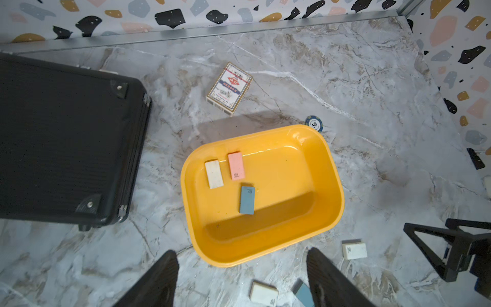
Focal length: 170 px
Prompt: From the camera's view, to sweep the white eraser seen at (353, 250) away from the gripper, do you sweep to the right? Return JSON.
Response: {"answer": "yes"}

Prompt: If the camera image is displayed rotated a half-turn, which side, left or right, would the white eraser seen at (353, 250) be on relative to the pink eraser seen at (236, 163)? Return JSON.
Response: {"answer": "left"}

